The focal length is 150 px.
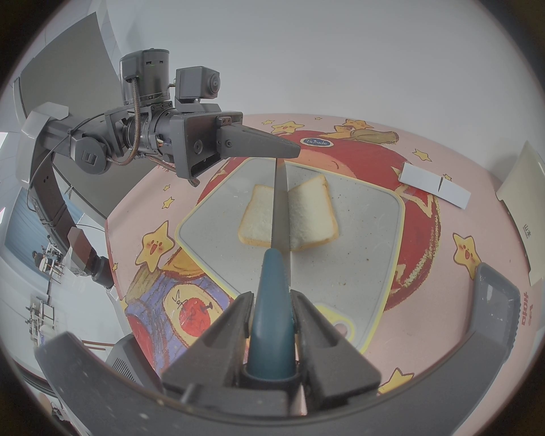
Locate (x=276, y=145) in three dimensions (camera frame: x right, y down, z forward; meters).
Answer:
(0.004, -0.061, 0.118)

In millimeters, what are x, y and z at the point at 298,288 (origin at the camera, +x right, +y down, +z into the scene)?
(23, 63, 121)

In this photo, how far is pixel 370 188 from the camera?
0.552ft

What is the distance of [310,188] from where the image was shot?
6.75 inches

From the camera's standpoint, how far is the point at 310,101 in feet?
1.106

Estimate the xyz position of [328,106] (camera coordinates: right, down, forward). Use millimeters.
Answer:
(151, -298, 324)

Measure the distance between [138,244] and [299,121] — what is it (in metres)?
0.447

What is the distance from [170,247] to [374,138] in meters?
0.415

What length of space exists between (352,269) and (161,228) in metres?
0.272

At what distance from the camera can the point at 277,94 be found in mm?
367

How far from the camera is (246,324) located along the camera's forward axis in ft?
0.203

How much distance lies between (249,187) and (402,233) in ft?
0.664

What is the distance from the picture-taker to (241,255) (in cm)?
15.1

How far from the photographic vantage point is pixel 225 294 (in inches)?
5.18

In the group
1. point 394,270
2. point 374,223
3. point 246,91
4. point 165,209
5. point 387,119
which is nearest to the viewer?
point 394,270

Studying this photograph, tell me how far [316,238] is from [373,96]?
0.378m

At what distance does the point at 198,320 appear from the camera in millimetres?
119

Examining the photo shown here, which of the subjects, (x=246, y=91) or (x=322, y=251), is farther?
(x=246, y=91)

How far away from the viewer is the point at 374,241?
129mm

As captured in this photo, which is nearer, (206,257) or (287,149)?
(287,149)

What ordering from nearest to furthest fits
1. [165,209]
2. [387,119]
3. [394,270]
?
[394,270], [165,209], [387,119]

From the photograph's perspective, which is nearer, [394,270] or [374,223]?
[394,270]
